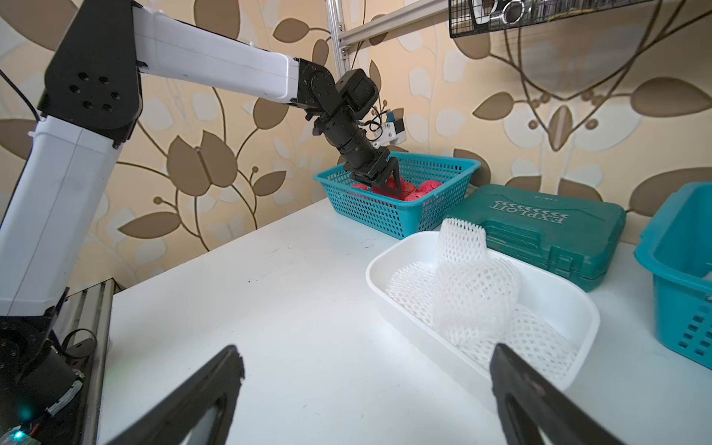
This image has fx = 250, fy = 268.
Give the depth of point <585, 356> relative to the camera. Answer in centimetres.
around 21 centimetres
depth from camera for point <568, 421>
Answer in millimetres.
around 63 millimetres
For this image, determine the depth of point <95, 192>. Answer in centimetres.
around 28 centimetres
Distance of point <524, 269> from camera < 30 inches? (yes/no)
yes
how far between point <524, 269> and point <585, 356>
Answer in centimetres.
around 12 centimetres
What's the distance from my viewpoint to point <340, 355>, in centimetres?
around 32 centimetres
